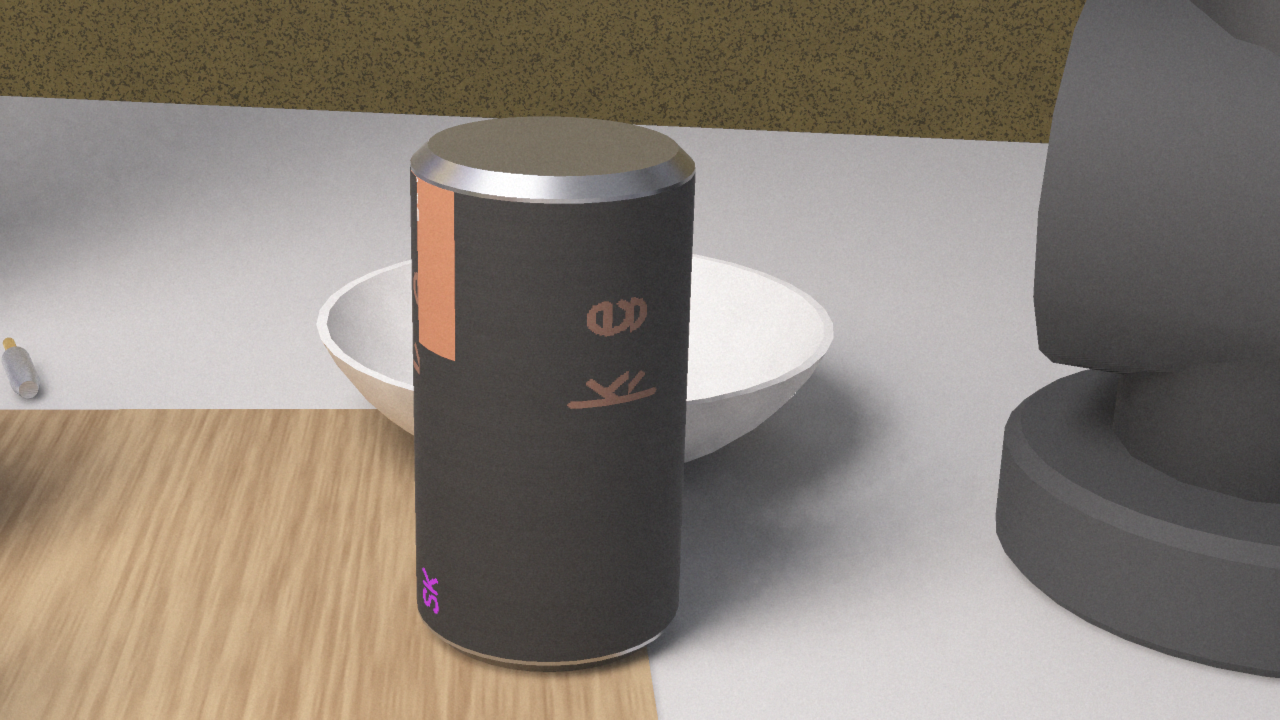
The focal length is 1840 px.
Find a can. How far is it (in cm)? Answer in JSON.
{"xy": [550, 386], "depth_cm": 41.2}
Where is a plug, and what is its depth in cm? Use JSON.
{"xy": [20, 369], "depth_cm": 59.7}
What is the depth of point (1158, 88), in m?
0.44
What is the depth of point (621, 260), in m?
0.41
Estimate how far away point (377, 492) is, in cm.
53.5
